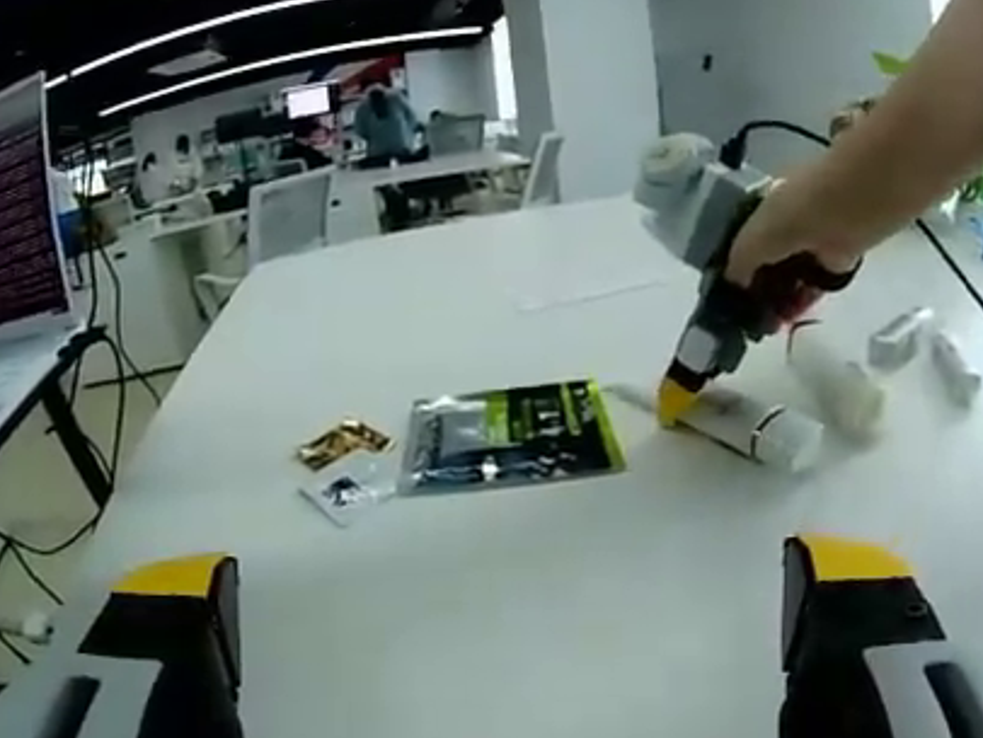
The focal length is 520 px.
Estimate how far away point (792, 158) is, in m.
2.795
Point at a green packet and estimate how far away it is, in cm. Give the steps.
Location: (509, 436)
Opposite edges: (405, 450), (612, 424)
Apparent span = √((612 − 405)² + (450 − 424)²) = 209 px
True span ≈ 16.1 cm
Depth = focal length × true span / apparent span = 520 × 16.1 / 209 = 40.1 cm
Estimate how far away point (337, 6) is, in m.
4.789
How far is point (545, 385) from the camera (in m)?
0.446
